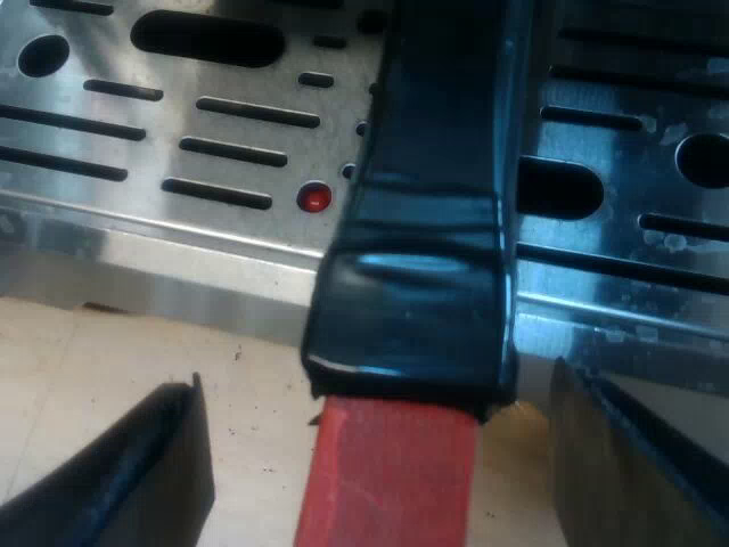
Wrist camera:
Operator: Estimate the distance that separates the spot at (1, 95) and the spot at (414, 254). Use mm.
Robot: 211 mm
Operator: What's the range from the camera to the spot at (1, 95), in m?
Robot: 0.239 m
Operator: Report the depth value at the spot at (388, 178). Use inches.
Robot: 3.6 in
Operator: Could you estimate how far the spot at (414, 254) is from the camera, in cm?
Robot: 8.7 cm
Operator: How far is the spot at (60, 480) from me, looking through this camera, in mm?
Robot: 82 mm
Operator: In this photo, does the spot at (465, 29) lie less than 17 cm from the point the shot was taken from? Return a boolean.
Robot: True
